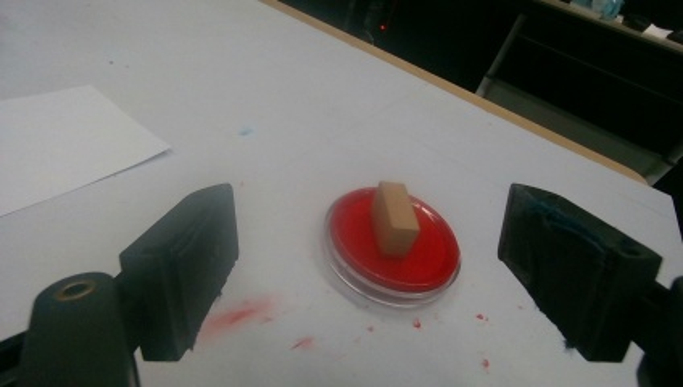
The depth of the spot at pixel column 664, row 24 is 1140 mm.
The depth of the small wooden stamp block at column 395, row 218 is 172 mm.
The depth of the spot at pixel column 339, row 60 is 421 mm.
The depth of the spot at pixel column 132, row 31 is 345 mm.
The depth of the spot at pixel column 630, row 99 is 1292 mm.
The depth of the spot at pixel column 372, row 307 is 176 mm.
